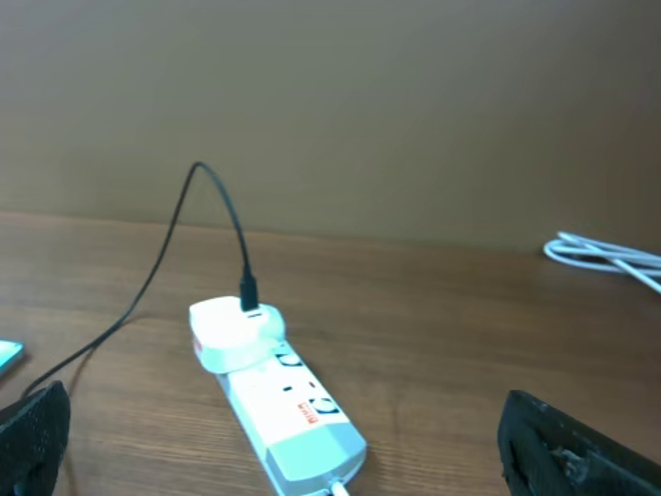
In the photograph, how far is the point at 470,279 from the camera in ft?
1.854

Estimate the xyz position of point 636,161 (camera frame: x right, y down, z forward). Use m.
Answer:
(0.389, -0.110, 0.609)

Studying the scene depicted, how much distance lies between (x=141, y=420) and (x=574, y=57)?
0.602 meters

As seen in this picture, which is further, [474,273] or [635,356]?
[474,273]

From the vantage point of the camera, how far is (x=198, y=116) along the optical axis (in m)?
0.578

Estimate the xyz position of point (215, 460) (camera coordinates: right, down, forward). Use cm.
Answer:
(-7.7, 14.3, 29.2)

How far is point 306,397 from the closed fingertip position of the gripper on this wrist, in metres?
0.238

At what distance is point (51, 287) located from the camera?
0.456 meters

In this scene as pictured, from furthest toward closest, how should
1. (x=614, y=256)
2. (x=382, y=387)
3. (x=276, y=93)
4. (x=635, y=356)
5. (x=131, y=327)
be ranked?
(x=614, y=256)
(x=276, y=93)
(x=635, y=356)
(x=131, y=327)
(x=382, y=387)

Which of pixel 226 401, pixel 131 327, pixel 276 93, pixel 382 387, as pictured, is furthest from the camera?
pixel 276 93

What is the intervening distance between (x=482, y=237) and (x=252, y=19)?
0.422 m

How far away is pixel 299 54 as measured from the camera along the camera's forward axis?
0.547 meters

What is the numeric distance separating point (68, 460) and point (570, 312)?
50.0 centimetres

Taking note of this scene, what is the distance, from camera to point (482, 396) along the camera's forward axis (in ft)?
1.247

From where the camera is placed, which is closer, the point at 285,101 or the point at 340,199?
the point at 285,101

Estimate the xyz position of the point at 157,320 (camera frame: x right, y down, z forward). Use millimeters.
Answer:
(-170, 71, 423)

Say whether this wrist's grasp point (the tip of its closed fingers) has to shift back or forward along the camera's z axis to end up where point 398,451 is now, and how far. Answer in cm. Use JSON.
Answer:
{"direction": "forward", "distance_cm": 22.4}

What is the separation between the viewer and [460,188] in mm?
624

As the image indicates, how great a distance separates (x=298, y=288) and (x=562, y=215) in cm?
38.7

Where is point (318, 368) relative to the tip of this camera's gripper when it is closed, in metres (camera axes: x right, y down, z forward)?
(-0.001, 0.069, 0.292)

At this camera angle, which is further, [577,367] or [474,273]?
[474,273]

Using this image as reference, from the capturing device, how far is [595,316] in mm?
515

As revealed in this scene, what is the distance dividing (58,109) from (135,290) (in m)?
0.301

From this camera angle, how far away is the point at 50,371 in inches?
13.26

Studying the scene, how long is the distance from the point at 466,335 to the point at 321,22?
1.282 ft

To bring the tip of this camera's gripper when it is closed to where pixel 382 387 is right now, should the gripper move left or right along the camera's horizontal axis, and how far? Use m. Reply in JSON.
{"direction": "right", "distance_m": 0.052}

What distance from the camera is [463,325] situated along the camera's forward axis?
471 mm
